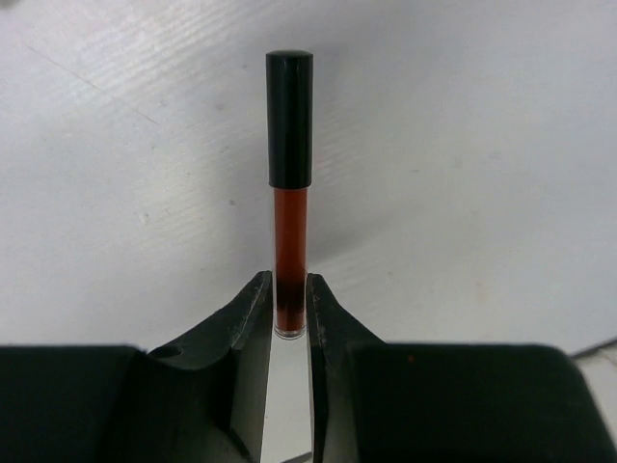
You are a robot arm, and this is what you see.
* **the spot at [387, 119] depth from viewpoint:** 0.153 m
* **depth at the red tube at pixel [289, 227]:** 0.124 m
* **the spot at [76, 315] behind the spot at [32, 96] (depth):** 0.042 m
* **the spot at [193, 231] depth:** 0.165 m
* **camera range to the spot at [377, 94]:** 0.149 m
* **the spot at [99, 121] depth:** 0.141 m
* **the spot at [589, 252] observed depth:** 0.195 m
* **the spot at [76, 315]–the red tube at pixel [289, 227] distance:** 0.123 m
